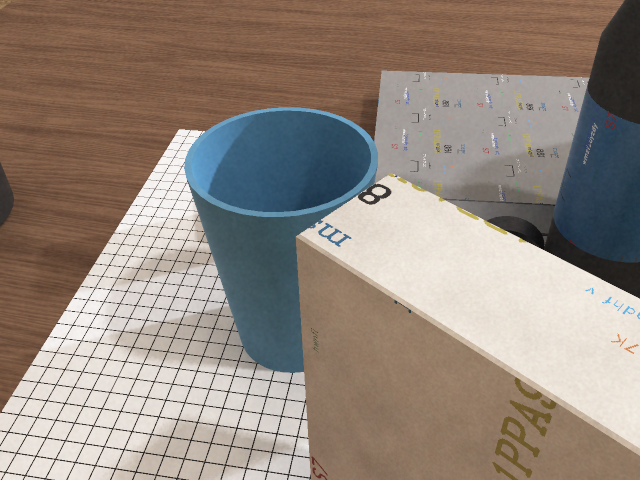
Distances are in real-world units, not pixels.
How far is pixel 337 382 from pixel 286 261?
0.085 m

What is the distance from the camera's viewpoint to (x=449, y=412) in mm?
157

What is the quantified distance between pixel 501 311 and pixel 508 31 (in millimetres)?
539

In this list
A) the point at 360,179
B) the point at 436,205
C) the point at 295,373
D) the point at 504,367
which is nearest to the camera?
the point at 504,367

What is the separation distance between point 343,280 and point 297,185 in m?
0.172

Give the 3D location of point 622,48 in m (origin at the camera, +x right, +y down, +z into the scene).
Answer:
(0.124, -0.079, 0.273)

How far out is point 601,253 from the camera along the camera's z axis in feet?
1.069

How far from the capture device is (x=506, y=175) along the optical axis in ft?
1.338

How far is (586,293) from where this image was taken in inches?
5.86

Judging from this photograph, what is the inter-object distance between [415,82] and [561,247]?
205 millimetres

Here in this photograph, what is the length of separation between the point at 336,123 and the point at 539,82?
25.8 cm

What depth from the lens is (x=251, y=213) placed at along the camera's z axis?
0.819 ft

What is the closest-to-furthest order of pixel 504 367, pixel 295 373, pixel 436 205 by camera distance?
pixel 504 367, pixel 436 205, pixel 295 373

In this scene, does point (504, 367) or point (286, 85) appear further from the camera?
point (286, 85)

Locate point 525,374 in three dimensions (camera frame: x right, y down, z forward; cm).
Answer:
(4.1, 2.7, 13.2)

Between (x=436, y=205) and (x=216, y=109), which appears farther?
(x=216, y=109)

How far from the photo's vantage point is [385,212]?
0.172m

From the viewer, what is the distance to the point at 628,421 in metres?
0.124

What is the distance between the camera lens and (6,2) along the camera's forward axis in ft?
9.526

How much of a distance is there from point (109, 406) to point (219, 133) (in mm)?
140

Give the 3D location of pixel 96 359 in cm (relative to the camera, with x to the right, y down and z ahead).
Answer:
(-11.4, 6.1, 33.8)

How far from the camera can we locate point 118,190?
447 millimetres

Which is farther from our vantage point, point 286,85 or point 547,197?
point 286,85
